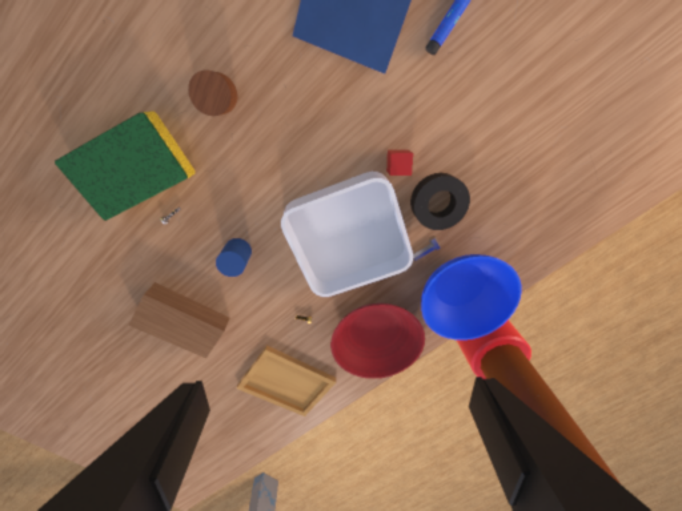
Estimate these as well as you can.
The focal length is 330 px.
Operator: How far back from the lens is the block at (x=400, y=163)?
Robot: About 0.344 m from the camera.
Operator: Let me check the distance from the block at (x=400, y=163) to the hex key at (x=428, y=249).
Robot: Roughly 0.120 m.
Operator: How far from the camera would you say the marker at (x=446, y=25) is?
Robot: Close to 0.301 m.
Operator: So how far away from us is the spot at (x=457, y=68) in this picture?
Robot: That's 0.328 m.
Operator: What depth would a depth sensor at the camera report for the tray at (x=348, y=234)?
Robot: It's roughly 0.400 m from the lens.
